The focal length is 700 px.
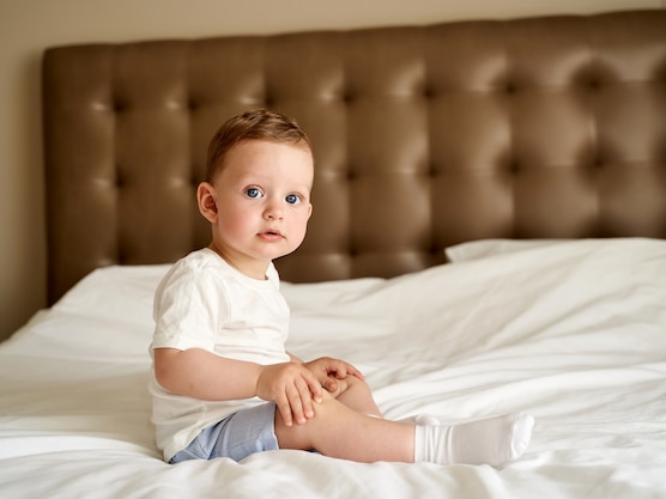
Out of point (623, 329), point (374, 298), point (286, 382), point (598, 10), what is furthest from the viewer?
point (598, 10)

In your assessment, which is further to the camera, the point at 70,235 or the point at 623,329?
the point at 70,235

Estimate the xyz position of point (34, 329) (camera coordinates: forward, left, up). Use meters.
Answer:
(1.73, 0.73, -0.20)

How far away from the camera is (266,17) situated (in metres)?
2.34

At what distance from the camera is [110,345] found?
1673 millimetres

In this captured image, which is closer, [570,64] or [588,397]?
[588,397]

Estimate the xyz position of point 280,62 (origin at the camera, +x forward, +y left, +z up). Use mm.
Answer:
(2173, 161, 579)

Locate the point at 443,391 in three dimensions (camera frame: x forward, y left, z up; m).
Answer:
(1.27, -0.20, -0.26)

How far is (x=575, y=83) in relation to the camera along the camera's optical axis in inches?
82.4

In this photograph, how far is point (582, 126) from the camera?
2077mm

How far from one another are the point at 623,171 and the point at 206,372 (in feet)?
5.10

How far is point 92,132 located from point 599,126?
5.10ft

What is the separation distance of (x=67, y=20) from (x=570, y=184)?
175cm

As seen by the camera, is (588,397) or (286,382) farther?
(588,397)

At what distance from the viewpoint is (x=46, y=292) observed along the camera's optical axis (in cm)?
243

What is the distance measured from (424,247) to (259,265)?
1093 millimetres

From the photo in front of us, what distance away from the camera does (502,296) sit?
175 centimetres

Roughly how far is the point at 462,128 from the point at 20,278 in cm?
159

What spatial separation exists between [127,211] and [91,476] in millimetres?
1471

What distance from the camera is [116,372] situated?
147 centimetres

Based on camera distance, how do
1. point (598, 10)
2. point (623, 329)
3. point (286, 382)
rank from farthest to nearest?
point (598, 10), point (623, 329), point (286, 382)

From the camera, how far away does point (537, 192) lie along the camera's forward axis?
6.84ft

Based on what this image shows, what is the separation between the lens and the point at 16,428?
109 centimetres
